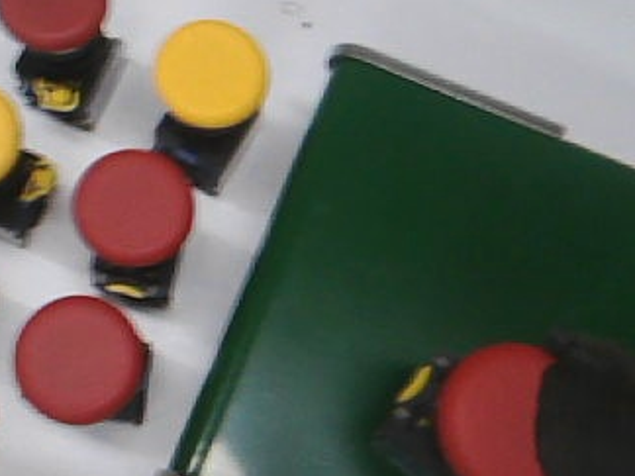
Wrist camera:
Camera-wise, the surface at column 93, row 357 or the surface at column 622, row 404, which is closer? -> the surface at column 622, row 404
Which is closer to where the photo was taken from, the surface at column 473, row 104 or the surface at column 549, row 38? -> the surface at column 473, row 104
Checking: how far is the surface at column 271, row 339 from my camera right now? -> 29.6 centimeters
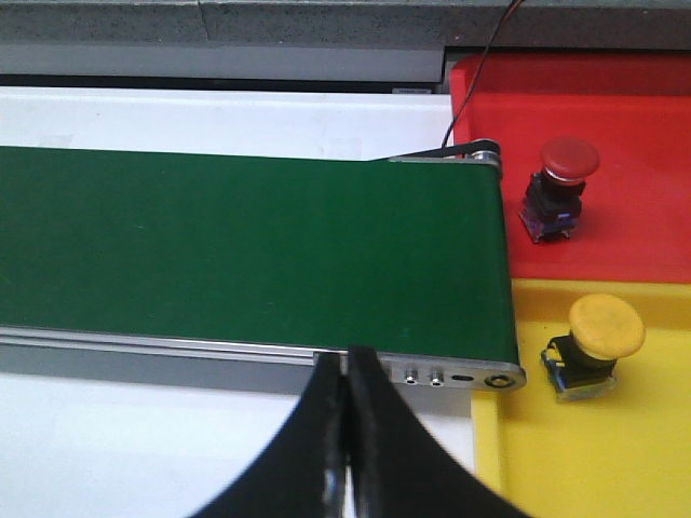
Which is closer to where the photo was taken from, the surface at column 97, row 329 or the surface at column 355, row 192? -> the surface at column 97, row 329
Checking: how far is the surface at column 53, row 493 from my camera right now? -> 31.9 centimeters
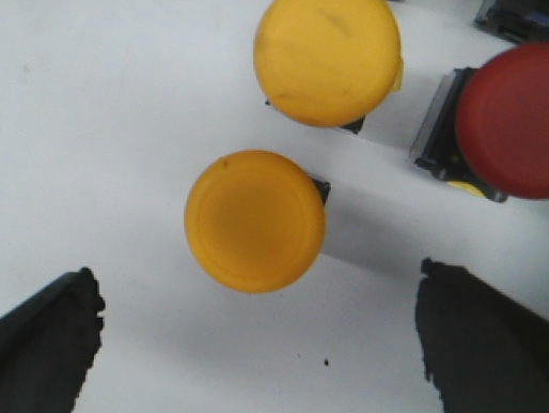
Which is closer to where the photo was taken from, the surface at column 216, row 386 or the surface at column 311, row 0? -> the surface at column 311, row 0
Checking: how far is the surface at column 59, row 244 from my camera right now? -> 22.4 centimeters
